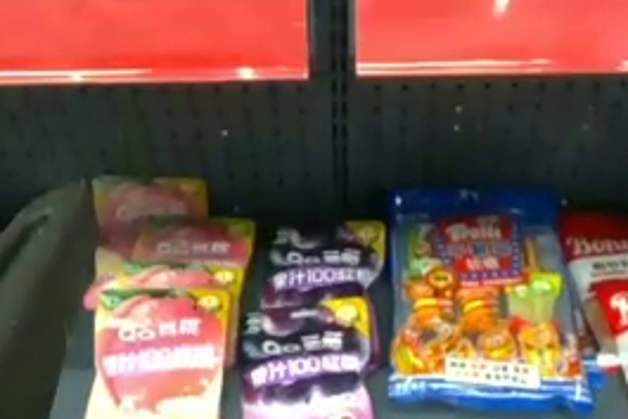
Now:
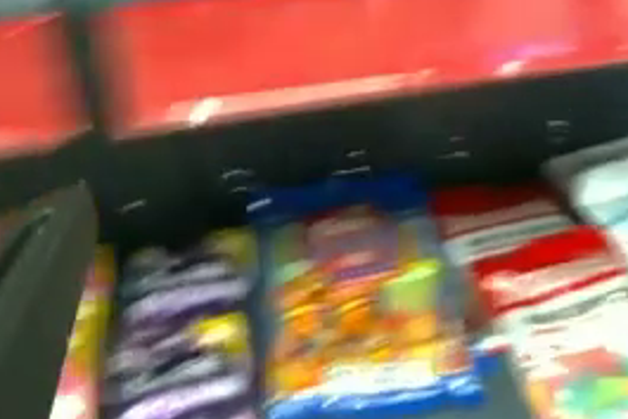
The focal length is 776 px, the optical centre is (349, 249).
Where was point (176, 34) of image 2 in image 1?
[402, 3]
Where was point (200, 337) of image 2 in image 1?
[327, 314]
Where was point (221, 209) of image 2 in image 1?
[358, 204]
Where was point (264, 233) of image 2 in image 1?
[395, 229]
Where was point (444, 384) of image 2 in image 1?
[554, 390]
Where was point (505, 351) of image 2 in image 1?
[621, 369]
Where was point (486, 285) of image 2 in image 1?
[606, 305]
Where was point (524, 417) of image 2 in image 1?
out of view
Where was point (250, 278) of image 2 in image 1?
[378, 268]
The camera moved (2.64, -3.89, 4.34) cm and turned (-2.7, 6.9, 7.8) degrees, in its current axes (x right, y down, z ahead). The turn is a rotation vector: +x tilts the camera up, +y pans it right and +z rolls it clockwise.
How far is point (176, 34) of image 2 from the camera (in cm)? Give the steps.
In image 1: (402, 3)
Lens distortion: small
With the camera's turn undone = (402, 3) rotated by (2.7, -6.9, -7.8) degrees = (272, -37)
Shift in x = 272 - 176 = 96 px
Pixels from centre = 272 - 349 = -77 px
Depth = (focal length × move right - pixels from centre × move ahead) / shift = (776 × 2.64 - (-77) × 4.34) / 96 = (2048.64 - (-334.18)) / 96 = 2382.82 / 96 = 24.8 cm
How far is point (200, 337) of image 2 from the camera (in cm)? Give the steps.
In image 1: (327, 314)
Lens distortion: small
With the camera's turn undone = (327, 314) rotated by (2.7, -6.9, -7.8) degrees = (240, 287)
Shift in y = 287 - 337 = -50 px
Pixels from centre = 287 - 249 = 38 px
Depth = (focal length × move down - pixels from centre × move ahead) / shift = (776 × (-3.89) - 38 × 4.34) / (-50) = (-3018.64 - 164.92) / (-50) = -3183.56 / (-50) = 63.7 cm
